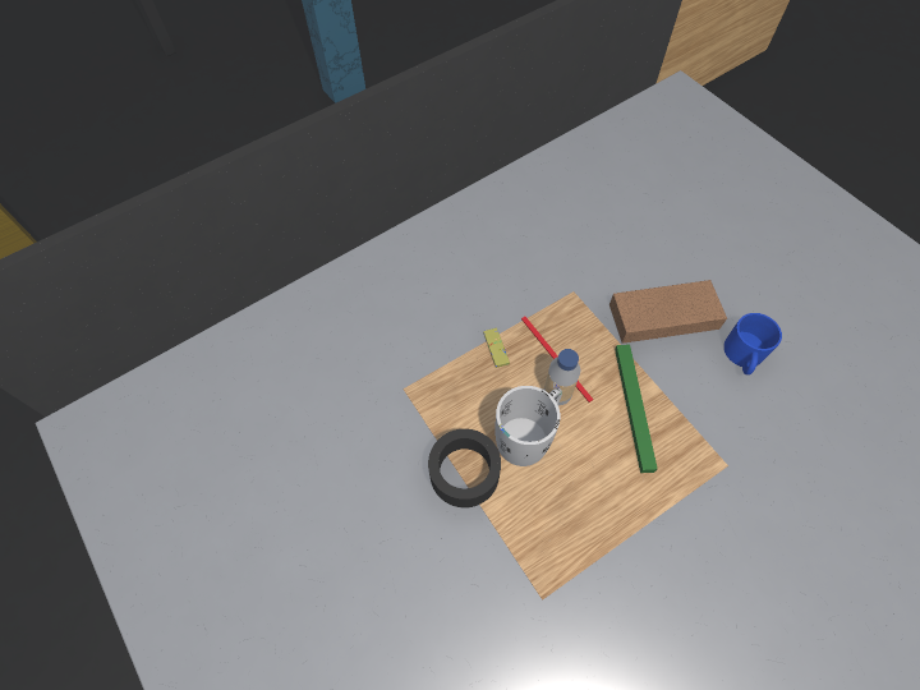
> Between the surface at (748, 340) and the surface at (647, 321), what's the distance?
About 0.178 m
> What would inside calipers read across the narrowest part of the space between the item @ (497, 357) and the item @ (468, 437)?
About 0.133 m
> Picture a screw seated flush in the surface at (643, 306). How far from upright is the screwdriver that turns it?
About 0°
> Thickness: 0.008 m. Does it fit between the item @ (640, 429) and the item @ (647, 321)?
Yes
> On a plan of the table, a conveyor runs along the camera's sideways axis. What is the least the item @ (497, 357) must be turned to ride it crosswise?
About 15°
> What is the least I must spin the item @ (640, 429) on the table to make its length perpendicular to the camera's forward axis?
About 87°
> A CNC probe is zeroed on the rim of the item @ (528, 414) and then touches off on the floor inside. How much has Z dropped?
About 0.101 m
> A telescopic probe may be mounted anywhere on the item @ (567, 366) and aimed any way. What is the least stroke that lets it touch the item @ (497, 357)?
About 0.069 m
